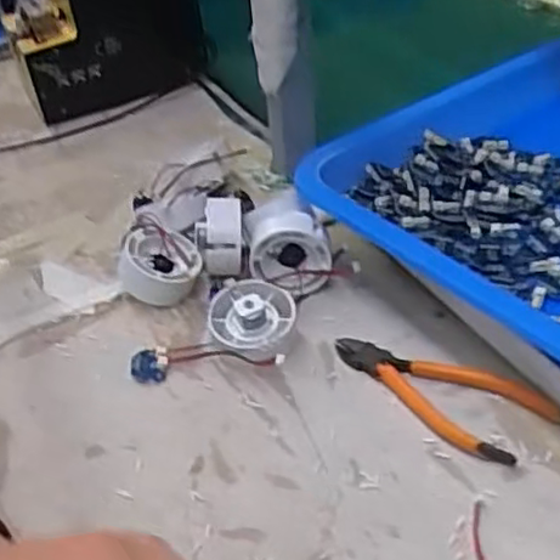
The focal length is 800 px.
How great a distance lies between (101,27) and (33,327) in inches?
15.12

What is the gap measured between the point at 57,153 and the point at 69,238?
0.182 meters

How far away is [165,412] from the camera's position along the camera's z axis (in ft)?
1.576

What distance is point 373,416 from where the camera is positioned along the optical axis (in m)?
0.466

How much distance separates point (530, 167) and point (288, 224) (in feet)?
0.600

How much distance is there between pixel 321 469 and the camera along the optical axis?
17.18 inches

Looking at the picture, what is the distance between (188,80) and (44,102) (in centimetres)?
16.5

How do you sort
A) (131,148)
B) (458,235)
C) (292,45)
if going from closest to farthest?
(458,235)
(292,45)
(131,148)

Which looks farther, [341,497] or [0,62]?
[0,62]

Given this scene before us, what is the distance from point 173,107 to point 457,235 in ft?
1.420

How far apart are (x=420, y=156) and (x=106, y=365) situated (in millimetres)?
270

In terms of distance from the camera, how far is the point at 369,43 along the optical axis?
111.0 centimetres

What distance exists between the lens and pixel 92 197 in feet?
2.284

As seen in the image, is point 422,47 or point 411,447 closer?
point 411,447

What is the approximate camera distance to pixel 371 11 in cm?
113.1

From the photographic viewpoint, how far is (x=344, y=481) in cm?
42.9

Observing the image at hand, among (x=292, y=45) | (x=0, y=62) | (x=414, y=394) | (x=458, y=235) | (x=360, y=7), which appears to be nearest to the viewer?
(x=414, y=394)

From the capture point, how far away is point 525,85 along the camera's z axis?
0.647 meters

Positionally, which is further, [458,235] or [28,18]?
[28,18]

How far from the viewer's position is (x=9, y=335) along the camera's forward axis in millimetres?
556

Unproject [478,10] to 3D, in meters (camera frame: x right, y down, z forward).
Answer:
(0.265, -0.361, 1.074)

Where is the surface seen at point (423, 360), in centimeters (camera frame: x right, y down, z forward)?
(8.6, 4.8, 48.6)

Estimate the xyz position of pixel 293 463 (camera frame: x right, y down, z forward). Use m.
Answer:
(0.007, 0.100, 0.442)
